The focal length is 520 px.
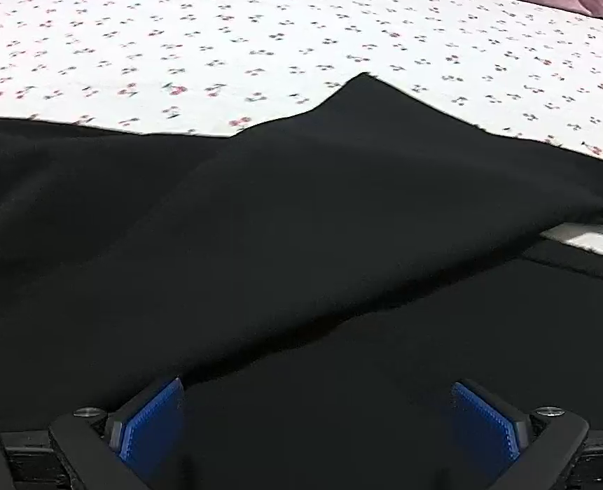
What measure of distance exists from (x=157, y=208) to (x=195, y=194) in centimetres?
2.0

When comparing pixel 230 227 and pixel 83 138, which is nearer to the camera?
pixel 230 227

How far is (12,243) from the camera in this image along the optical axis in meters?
0.225

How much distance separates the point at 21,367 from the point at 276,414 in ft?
0.341

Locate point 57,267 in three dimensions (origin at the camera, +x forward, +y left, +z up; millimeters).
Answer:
(221, 112, -10)

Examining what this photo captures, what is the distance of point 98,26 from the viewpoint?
440 mm

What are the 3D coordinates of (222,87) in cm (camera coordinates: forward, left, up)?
(35.0, 5.5, 10.9)

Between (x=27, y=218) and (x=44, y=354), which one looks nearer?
(x=44, y=354)

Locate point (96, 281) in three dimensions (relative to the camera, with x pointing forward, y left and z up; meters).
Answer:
(0.217, 0.090, -0.015)

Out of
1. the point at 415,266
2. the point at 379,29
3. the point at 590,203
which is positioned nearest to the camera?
the point at 415,266

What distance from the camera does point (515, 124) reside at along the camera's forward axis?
13.80 inches

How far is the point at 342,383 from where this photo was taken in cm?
19.3

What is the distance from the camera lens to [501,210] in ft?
0.818

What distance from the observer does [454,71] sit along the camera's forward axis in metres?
0.402

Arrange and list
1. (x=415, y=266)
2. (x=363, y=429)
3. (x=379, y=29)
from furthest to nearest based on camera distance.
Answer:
(x=379, y=29)
(x=415, y=266)
(x=363, y=429)

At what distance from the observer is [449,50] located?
0.433 meters

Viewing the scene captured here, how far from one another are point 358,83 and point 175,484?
0.924 feet

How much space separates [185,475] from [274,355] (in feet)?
0.194

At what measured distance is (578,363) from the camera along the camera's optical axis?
201mm

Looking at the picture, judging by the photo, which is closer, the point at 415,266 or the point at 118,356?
the point at 118,356

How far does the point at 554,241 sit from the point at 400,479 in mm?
155

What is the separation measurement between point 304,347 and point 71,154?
0.170 m

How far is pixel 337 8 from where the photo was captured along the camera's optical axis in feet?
1.579
